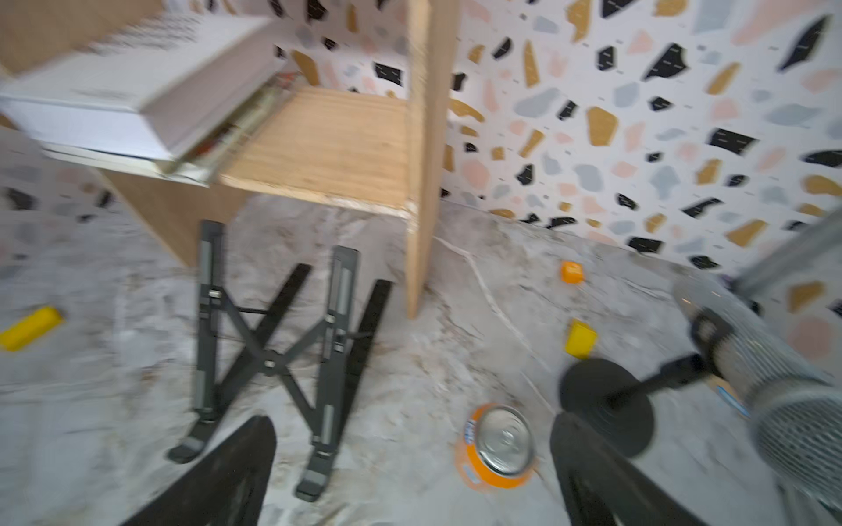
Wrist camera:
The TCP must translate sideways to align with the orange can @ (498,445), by 7.3 centimeters to the right.
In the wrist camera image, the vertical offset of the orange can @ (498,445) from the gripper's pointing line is 16.5 centimeters down.
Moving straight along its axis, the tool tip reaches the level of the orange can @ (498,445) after 10.4 centimeters.
